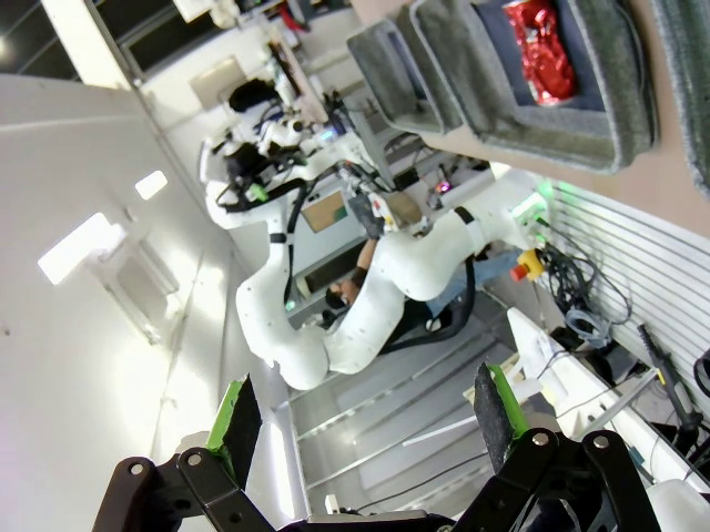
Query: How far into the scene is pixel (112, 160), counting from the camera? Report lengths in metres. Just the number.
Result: 3.343
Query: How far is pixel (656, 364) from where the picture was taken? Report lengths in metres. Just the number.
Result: 0.656
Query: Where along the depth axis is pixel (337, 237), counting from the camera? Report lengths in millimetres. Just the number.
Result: 6019
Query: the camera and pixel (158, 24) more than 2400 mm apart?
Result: Yes
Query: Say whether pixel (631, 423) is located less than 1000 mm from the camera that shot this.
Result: Yes
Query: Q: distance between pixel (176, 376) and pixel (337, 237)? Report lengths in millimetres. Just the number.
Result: 3740
